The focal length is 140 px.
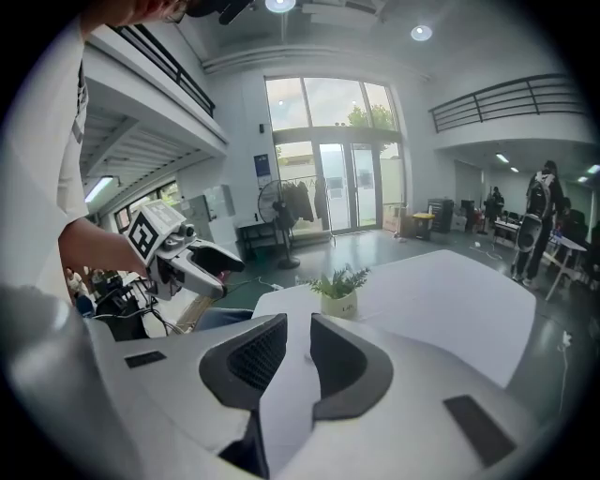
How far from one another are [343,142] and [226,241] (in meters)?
3.683

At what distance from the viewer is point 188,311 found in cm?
170.7

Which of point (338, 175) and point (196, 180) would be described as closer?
point (196, 180)

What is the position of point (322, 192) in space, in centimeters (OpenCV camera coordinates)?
(55.8, -120.7, 318.7)

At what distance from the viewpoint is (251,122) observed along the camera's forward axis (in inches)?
98.40

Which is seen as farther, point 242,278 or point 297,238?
point 297,238

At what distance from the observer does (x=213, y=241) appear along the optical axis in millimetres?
2651

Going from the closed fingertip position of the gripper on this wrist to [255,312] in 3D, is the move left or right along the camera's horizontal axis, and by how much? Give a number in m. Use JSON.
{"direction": "left", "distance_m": 0.165}

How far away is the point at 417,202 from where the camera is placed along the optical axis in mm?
3429

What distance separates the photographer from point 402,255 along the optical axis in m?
2.329

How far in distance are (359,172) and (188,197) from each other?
431.5cm

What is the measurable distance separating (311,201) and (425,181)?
145.46 inches

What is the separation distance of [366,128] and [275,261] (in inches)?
165.66

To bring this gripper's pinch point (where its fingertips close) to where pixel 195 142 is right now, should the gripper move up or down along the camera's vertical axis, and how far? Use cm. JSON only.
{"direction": "up", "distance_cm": 173.7}

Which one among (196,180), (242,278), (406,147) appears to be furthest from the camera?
(406,147)

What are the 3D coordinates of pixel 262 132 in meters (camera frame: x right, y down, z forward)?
(-0.830, -2.477, 2.605)

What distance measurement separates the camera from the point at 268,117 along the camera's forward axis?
2.527m

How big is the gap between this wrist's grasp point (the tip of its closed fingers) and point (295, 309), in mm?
438

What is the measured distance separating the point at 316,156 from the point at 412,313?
141.76 inches

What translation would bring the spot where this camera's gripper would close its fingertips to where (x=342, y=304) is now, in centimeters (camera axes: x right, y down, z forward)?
(14.1, 13.4, 29.9)

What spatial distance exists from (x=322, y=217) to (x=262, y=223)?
1.513 metres

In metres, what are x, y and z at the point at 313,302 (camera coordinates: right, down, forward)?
(0.055, 0.228, 0.522)

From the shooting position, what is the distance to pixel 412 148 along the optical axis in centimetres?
297.2

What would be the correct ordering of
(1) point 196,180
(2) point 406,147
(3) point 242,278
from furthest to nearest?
(2) point 406,147 > (1) point 196,180 > (3) point 242,278

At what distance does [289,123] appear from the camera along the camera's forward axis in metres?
2.758

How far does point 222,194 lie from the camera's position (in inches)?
100.43
